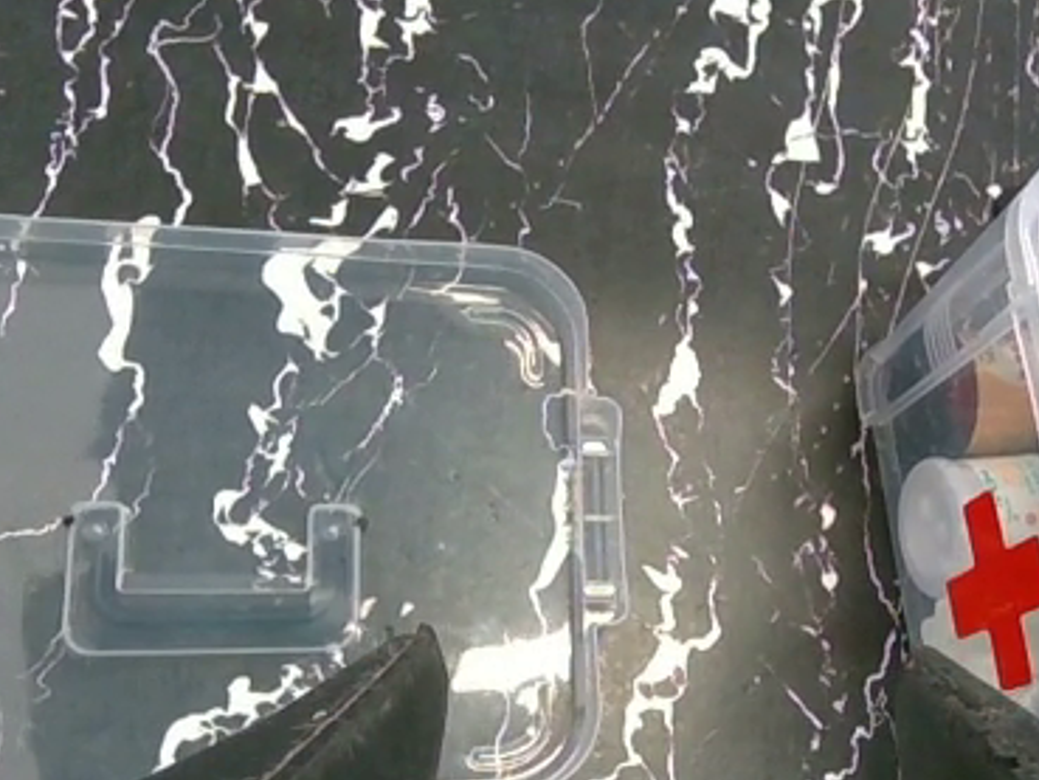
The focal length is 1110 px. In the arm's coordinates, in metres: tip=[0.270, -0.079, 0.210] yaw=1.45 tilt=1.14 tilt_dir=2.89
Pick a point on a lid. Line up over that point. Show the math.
Lid: pixel (130, 477)
Going straight down, the gripper lands at: (505, 748)
Gap right in the picture: about -0.114 m
Gap up in the picture: about 0.077 m
Picture right, in the arm's axes = (cos(yaw), sin(yaw)) = (cos(1.45), sin(1.45)) = (0.121, 0.993)
Picture up, in the arm's axes = (-sin(yaw), cos(yaw)) = (-0.993, 0.121)
Move = gap right * picture right + gap up * picture up = -0.114 * (0.121, 0.993) + 0.077 * (-0.993, 0.121) = (-0.090, -0.104) m
Goal = tip + move = (0.270, -0.079) + (-0.090, -0.104) = (0.180, -0.183) m
Length of the move = sqrt((-0.090)^2 + (-0.104)^2) = 0.138 m
Already lined up (within 0.02 m)? 0.138 >= 0.02, so no
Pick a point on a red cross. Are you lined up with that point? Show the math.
Red cross: pixel (1000, 589)
Going straight down, the gripper lands at: (505, 748)
Gap right in the picture: about 0.132 m
Gap up in the picture: about 0.042 m
Picture right, in the arm's axes = (cos(yaw), sin(yaw)) = (cos(1.45), sin(1.45)) = (0.121, 0.993)
Picture up, in the arm's axes = (-sin(yaw), cos(yaw)) = (-0.993, 0.121)
Move = gap right * picture right + gap up * picture up = 0.132 * (0.121, 0.993) + 0.042 * (-0.993, 0.121) = (-0.026, 0.136) m
Goal = tip + move = (0.270, -0.079) + (-0.026, 0.136) = (0.244, 0.057) m
Length of the move = sqrt((-0.026)^2 + 0.136^2) = 0.138 m
Lined up (within 0.02 m)? 0.138 >= 0.02, so no
